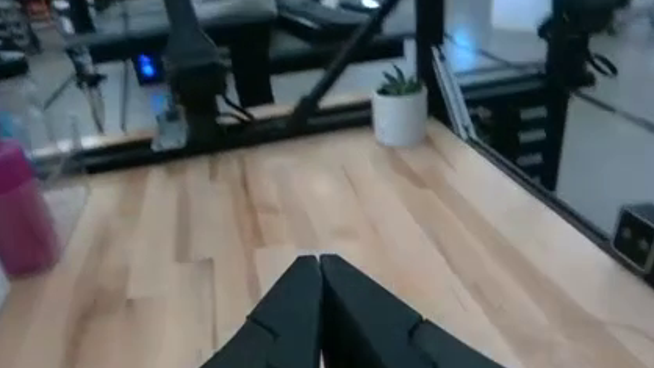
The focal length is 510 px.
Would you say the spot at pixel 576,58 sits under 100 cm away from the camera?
yes

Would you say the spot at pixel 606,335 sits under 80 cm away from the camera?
yes

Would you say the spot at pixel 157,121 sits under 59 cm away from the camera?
no

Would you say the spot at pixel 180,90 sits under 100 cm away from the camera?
yes

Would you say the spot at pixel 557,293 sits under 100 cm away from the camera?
yes

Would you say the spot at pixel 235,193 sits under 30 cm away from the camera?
no

